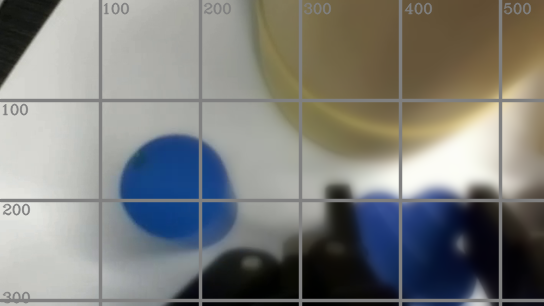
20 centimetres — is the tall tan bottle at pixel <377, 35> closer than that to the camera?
Yes.
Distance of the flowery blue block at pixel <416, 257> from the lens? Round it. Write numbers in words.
Seventeen centimetres.
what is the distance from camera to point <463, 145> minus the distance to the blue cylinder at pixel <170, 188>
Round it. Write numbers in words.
Eight centimetres.
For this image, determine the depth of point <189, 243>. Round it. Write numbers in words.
Seventeen centimetres.
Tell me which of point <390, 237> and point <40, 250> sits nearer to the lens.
Point <390, 237>.
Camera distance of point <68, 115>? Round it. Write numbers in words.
Twenty-two centimetres.
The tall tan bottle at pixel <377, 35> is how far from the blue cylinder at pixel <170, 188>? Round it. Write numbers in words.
Seven centimetres.
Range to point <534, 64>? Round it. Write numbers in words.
Fourteen centimetres.
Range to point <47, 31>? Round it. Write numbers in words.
Twenty-three centimetres.
